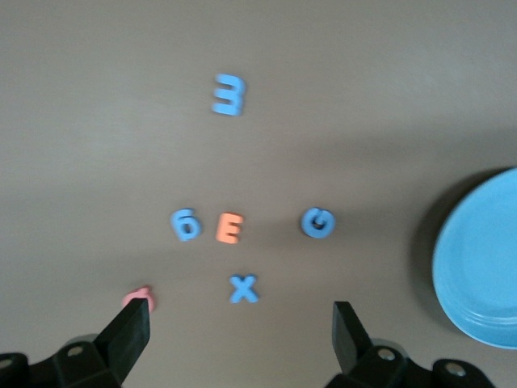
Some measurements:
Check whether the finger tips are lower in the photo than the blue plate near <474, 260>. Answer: yes
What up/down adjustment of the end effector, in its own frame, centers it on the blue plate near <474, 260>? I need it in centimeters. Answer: down by 2.1 cm
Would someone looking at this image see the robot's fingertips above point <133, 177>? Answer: no
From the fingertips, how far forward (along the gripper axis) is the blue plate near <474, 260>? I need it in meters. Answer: 0.169 m
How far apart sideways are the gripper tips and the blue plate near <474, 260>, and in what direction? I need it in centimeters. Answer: right by 24.0 cm
